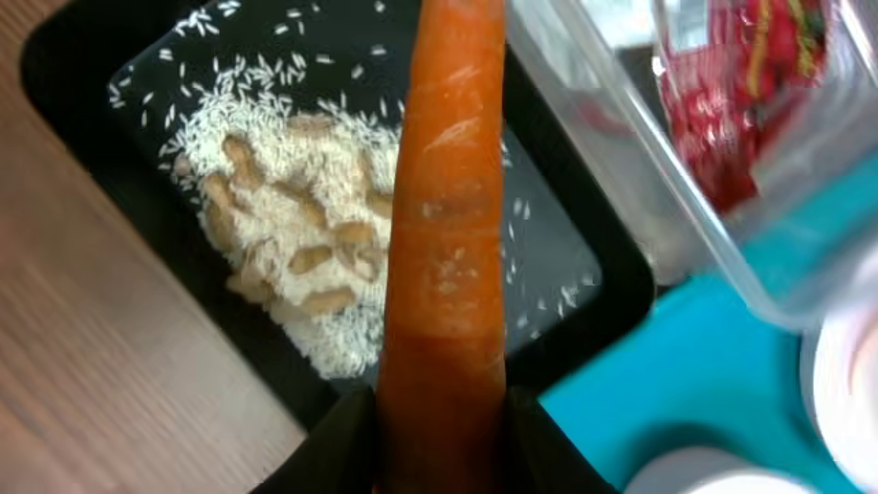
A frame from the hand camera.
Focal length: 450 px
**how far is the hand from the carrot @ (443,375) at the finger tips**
0.020 m

